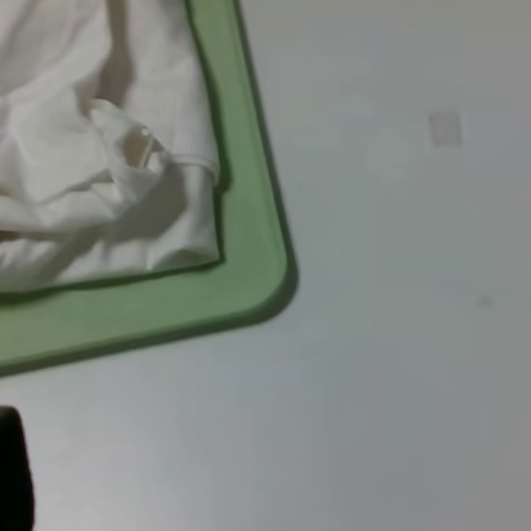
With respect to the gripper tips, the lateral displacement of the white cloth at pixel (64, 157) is 14.2 centimetres to the left.
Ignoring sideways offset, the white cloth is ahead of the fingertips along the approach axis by 34.1 centimetres.
